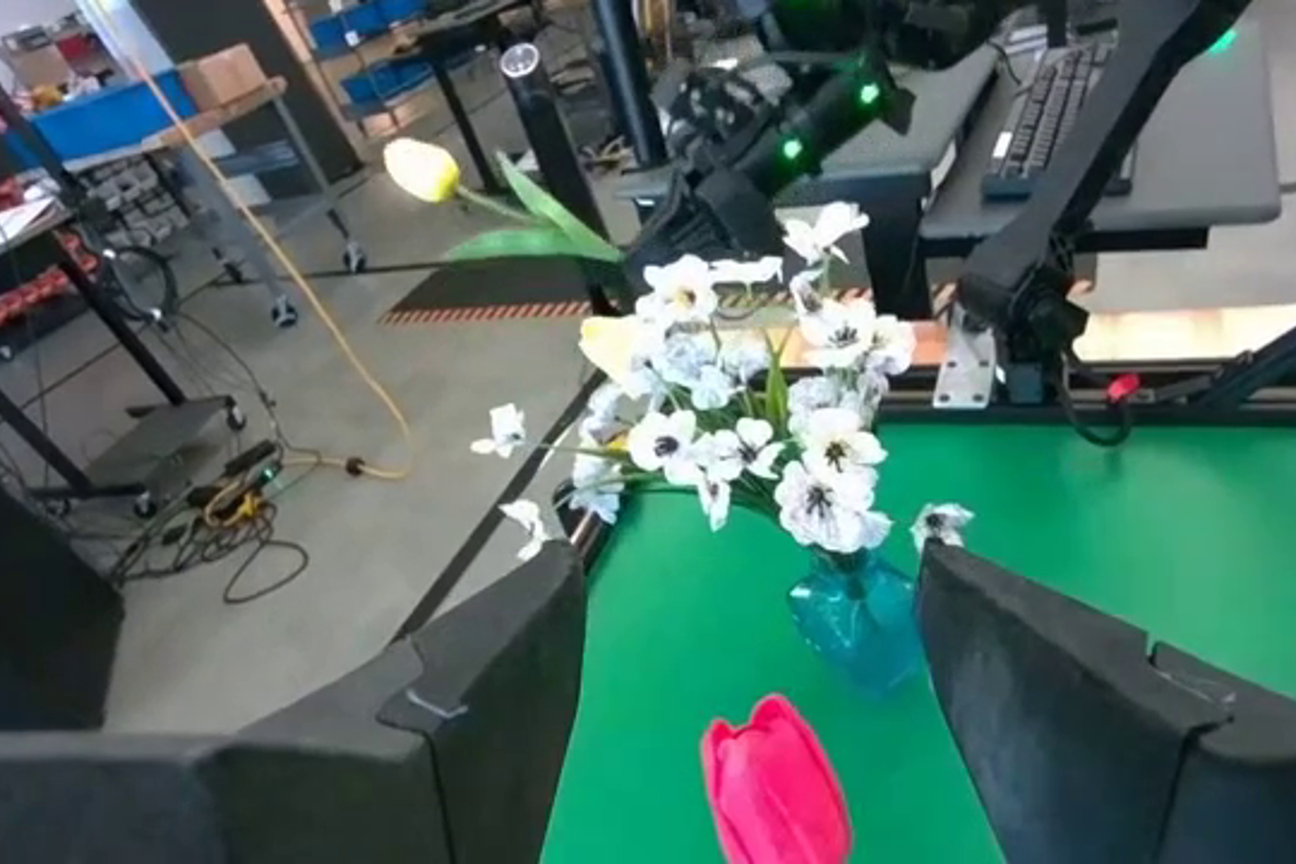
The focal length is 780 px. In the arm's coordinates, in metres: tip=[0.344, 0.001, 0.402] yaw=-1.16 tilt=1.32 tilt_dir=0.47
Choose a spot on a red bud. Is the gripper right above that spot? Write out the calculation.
Red bud: pixel (769, 781)
Going straight down, the gripper lands: below the picture
Offset right in the picture: about -0.013 m
Offset up in the picture: about 0.022 m
Picture right, in the arm's axes = (cos(yaw), sin(yaw)) = (cos(-1.16), sin(-1.16)) = (0.399, -0.917)
Picture up, in the arm's axes = (-sin(yaw), cos(yaw)) = (0.917, 0.399)
Move = offset right * picture right + offset up * picture up = -0.013 * (0.399, -0.917) + 0.022 * (0.917, 0.399) = (0.015, 0.021) m
Target = tip + move = (0.344, 0.001) + (0.015, 0.021) = (0.359, 0.022) m
Length of the move = sqrt(0.015^2 + 0.021^2) = 0.026 m
Lined up (within 0.02 m)? 0.026 >= 0.02, so no
